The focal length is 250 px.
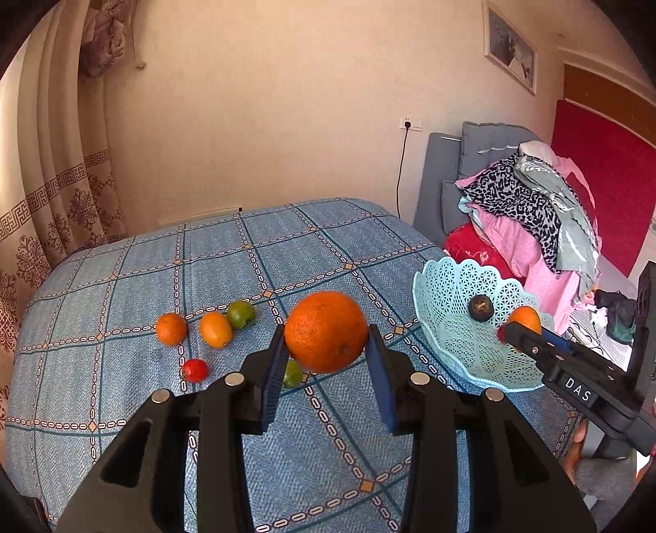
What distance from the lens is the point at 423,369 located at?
243mm

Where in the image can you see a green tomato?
(241, 315)

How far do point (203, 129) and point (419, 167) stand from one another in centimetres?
123.3

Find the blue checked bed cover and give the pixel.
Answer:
[123, 410]

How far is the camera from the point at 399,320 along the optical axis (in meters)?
0.298

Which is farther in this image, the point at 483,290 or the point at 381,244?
the point at 381,244

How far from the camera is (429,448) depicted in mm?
48

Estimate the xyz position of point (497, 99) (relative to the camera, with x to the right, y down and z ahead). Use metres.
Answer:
(1.364, -1.339, 1.299)

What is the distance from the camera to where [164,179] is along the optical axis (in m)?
0.889

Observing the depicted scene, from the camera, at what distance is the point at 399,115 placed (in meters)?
1.164

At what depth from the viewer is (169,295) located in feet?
1.004

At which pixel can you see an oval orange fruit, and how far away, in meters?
[215, 329], 0.246 meters

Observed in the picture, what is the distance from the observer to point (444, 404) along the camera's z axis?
0.207 ft

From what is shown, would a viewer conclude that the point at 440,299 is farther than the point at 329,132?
No

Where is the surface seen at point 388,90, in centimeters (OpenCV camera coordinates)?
(33.2, -93.4, 105.2)

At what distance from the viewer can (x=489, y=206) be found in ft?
3.787

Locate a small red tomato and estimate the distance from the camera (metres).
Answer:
[195, 370], 0.209 metres

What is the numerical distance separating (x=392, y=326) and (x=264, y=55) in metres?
1.121

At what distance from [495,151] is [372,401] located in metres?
1.722

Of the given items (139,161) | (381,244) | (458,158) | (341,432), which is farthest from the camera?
(458,158)

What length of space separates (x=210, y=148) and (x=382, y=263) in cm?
92.8
